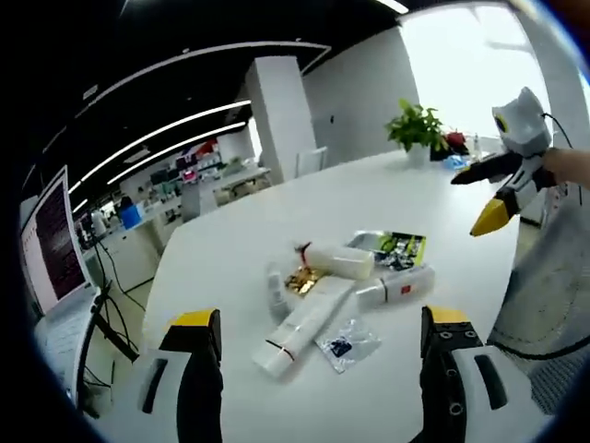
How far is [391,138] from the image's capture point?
98.3 cm

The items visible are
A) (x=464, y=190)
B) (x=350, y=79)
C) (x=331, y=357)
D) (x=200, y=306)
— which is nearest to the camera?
(x=331, y=357)

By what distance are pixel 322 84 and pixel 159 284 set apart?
11.719 feet

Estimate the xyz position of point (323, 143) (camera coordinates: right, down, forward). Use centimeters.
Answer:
(15.3, -154.7, 337.2)

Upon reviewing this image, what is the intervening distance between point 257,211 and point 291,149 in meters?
2.22

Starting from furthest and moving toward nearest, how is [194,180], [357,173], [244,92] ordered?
[194,180] → [244,92] → [357,173]

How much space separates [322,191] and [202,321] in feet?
2.47

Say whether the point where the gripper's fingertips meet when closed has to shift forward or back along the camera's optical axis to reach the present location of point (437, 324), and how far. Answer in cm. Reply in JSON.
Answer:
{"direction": "back", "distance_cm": 4.7}

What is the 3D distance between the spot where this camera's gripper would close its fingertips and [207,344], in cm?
7.3

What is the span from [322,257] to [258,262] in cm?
16.2

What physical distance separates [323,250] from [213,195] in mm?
2179

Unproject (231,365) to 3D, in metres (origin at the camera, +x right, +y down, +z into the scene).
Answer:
(-0.109, 0.181, 0.191)

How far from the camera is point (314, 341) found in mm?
216

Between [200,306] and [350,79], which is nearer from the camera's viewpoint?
[200,306]

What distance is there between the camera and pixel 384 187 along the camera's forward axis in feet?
2.26

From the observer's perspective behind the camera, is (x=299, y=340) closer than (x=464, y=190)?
Yes

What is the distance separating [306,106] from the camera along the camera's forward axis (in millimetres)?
2561

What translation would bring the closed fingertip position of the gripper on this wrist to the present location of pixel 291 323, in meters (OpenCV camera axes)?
(-0.026, 0.067, 0.093)

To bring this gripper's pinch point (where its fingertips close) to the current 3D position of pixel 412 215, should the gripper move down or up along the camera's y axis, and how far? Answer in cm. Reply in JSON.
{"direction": "up", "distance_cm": 8.1}

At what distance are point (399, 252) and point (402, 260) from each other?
0.076 ft

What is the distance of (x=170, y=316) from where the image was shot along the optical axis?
28.3 centimetres

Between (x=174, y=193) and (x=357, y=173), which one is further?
(x=174, y=193)

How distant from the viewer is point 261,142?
283.6 cm

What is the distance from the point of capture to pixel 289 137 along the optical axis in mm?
2611

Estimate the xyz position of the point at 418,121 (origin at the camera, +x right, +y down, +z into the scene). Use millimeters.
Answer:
(556, -571, 832)

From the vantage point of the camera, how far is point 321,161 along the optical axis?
150.7 cm

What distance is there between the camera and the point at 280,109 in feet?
7.82
